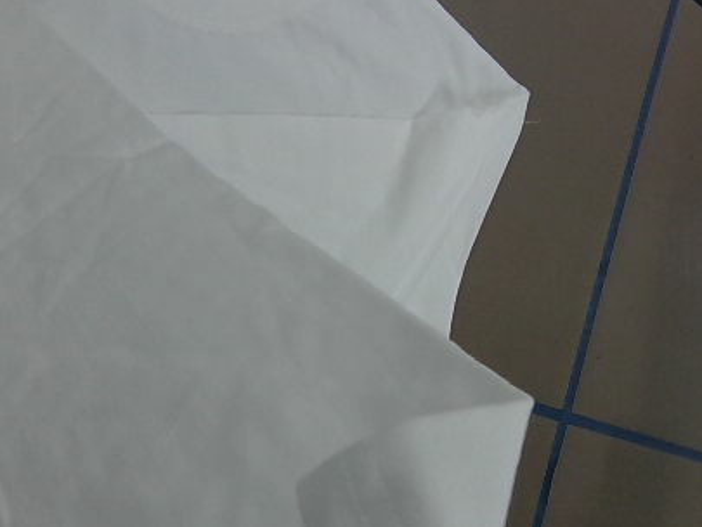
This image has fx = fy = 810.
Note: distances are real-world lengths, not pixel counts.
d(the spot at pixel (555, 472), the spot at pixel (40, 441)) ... 47.8 centimetres
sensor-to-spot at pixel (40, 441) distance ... 29.8 centimetres
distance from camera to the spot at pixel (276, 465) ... 27.6 centimetres
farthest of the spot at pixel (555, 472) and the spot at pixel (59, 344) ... The spot at pixel (555, 472)
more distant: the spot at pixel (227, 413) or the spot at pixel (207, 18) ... The spot at pixel (207, 18)
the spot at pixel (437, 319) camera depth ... 59.1 centimetres
